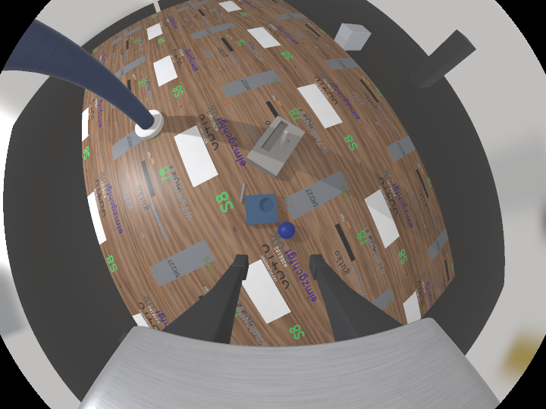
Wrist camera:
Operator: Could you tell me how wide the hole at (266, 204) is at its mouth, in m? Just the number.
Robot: 0.032
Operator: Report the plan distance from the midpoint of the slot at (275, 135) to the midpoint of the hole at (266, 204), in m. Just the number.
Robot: 0.167
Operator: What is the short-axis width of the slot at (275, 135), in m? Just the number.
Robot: 0.021
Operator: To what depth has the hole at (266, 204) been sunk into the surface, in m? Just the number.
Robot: 0.008
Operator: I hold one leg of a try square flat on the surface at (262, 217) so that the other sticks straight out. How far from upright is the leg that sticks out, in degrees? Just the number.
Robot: 0
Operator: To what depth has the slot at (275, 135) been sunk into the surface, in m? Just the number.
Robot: 0.016
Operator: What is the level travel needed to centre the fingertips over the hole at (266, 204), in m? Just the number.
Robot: 0.075
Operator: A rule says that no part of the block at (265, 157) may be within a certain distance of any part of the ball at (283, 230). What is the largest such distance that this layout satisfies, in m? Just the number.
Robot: 0.103
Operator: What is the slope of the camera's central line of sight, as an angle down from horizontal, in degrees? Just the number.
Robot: 81
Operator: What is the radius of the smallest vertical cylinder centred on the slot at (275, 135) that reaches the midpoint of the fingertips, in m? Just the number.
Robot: 0.242
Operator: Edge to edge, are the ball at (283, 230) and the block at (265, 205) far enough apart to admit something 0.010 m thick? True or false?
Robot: False.
